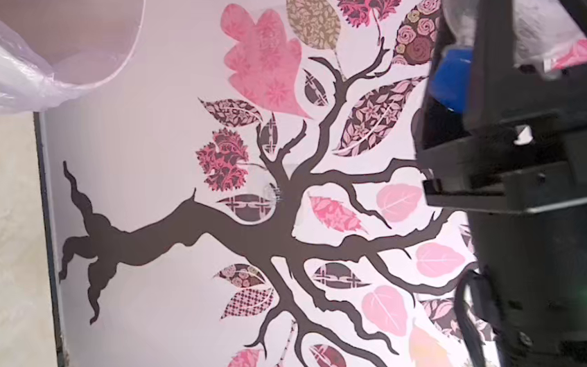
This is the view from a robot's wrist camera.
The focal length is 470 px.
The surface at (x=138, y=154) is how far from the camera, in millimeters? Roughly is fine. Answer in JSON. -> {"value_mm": 691}
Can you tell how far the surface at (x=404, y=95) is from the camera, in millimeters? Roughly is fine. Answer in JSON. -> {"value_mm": 623}
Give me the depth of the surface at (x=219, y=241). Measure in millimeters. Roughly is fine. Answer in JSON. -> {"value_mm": 680}
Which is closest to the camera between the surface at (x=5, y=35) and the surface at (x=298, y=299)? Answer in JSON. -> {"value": "surface at (x=5, y=35)"}
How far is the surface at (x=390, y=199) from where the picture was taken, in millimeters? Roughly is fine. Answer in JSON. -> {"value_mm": 636}
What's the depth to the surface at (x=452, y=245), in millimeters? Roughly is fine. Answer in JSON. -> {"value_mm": 628}
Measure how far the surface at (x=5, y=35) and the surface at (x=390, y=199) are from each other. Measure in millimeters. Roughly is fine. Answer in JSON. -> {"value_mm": 504}
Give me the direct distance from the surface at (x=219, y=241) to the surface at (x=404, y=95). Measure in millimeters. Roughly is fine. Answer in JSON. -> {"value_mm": 316}
